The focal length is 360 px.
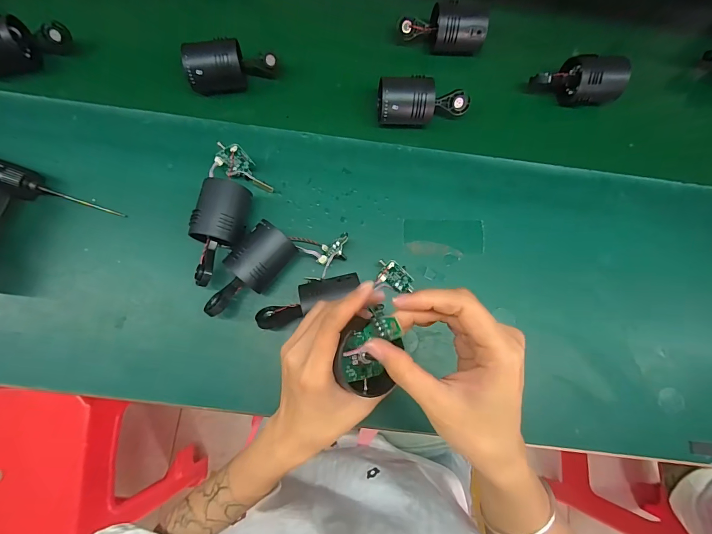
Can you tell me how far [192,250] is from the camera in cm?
43.7

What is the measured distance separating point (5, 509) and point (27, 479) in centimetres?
4.6

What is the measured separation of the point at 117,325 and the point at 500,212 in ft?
1.562

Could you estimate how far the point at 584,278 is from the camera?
443 millimetres

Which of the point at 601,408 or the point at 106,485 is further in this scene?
the point at 106,485

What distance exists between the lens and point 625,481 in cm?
111.2

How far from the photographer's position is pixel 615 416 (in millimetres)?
406

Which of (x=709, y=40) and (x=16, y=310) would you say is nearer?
(x=16, y=310)

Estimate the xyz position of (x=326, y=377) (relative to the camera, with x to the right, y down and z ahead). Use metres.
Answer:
(-0.021, 0.076, 0.247)

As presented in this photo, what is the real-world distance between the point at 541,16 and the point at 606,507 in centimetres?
122.6

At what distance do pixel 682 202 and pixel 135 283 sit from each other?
0.705 m

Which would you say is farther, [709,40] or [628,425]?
[709,40]

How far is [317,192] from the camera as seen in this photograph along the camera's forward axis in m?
0.450

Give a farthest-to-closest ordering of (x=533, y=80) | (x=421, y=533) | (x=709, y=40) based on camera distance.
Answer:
(x=709, y=40)
(x=533, y=80)
(x=421, y=533)

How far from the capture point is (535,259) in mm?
443

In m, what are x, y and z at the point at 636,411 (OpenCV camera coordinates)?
(0.323, 0.166, 0.411)

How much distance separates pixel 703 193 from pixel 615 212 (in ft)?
0.424

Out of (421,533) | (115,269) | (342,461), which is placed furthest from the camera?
(115,269)

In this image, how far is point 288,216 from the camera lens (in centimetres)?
43.8

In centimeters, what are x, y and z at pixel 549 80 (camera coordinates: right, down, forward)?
(25.4, -24.6, 46.9)

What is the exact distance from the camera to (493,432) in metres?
0.209

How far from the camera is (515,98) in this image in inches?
37.02

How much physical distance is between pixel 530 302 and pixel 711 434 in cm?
25.6
